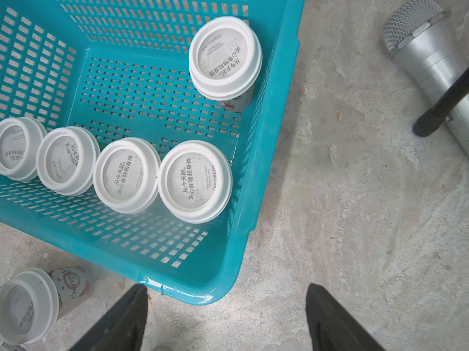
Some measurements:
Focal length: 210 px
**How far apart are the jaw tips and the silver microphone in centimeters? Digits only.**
26.8

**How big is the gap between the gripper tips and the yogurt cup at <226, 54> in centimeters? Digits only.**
19.8

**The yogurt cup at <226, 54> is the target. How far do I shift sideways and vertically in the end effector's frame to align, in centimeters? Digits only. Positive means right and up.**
[-0.3, 9.0]

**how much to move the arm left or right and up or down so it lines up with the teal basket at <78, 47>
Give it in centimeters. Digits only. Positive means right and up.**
[-23.2, 10.2]

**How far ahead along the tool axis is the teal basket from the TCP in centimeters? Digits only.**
31.0

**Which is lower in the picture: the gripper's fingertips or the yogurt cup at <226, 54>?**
the gripper's fingertips

